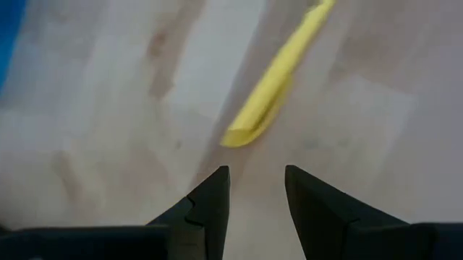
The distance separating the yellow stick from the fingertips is 0.059 meters.
